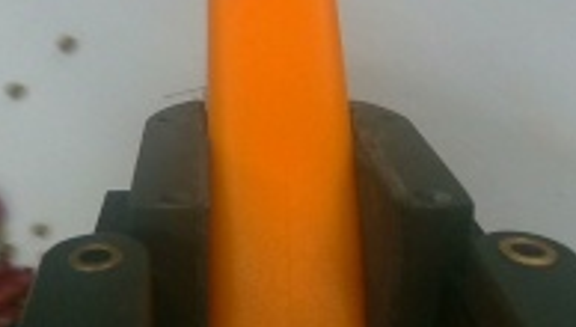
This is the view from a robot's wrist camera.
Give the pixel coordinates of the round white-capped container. I don't see any round white-capped container in this image.
